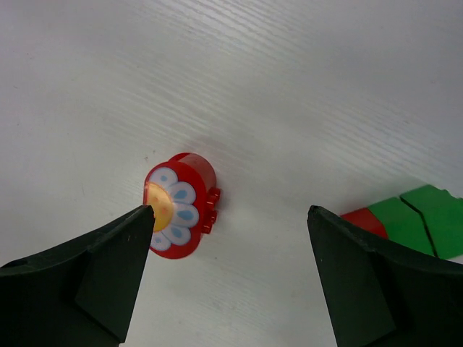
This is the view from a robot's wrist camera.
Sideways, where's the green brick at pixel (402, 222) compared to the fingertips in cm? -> right by 9.5
